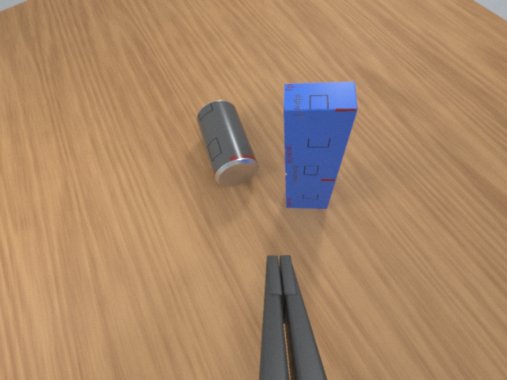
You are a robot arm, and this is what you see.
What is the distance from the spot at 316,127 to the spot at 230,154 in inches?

7

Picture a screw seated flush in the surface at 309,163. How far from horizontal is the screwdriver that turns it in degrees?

0

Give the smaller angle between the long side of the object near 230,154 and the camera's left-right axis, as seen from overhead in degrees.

72

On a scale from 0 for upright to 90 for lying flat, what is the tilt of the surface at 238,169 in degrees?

0

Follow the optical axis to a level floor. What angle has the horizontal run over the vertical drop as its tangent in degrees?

27

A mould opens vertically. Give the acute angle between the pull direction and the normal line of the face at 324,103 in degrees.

0

